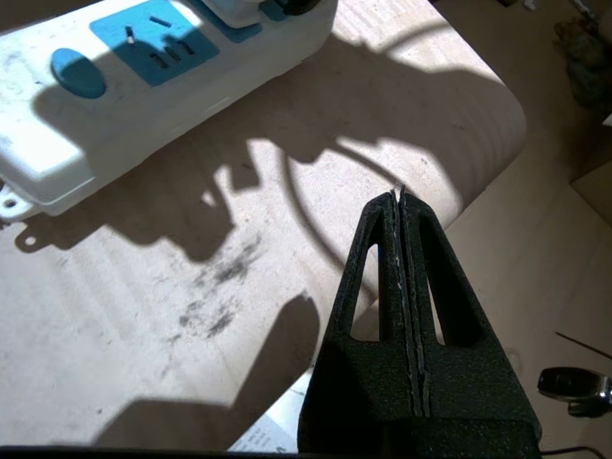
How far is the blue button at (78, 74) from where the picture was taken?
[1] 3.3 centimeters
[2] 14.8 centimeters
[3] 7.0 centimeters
[2]
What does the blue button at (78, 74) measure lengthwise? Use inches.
0.8 inches.
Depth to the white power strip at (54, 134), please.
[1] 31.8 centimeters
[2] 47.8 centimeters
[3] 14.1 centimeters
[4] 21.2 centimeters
[3]
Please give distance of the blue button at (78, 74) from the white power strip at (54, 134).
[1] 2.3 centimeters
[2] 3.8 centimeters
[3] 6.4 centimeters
[1]
